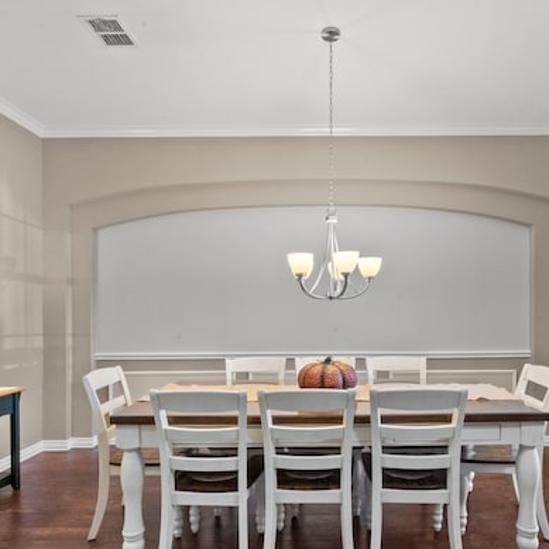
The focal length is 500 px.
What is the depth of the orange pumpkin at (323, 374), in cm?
276.4
